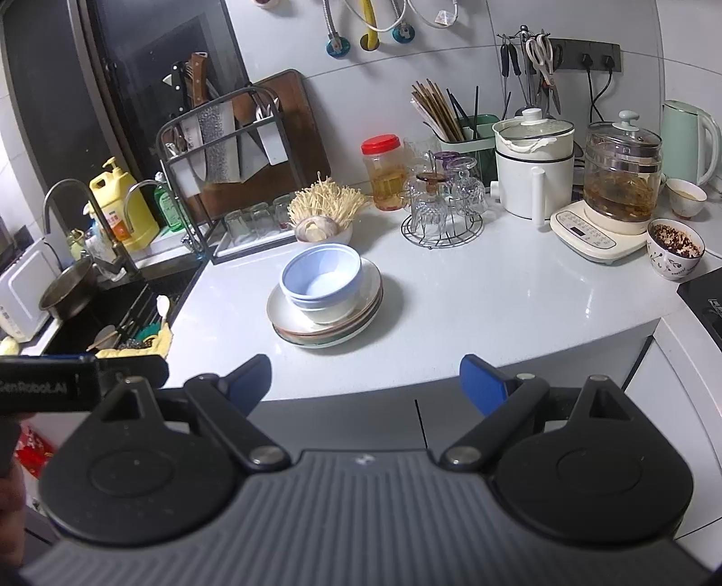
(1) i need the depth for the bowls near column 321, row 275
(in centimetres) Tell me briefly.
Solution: The depth is 53.7 cm.
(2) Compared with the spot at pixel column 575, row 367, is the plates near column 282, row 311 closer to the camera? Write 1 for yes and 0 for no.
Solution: 0
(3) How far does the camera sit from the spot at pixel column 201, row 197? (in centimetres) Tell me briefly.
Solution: Estimated at 81.3 cm.
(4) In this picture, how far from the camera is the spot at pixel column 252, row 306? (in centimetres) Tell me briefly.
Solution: I'd say 61.8 cm.
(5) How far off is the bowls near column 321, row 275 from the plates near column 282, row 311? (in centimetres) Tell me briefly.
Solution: Estimated: 8.6 cm.
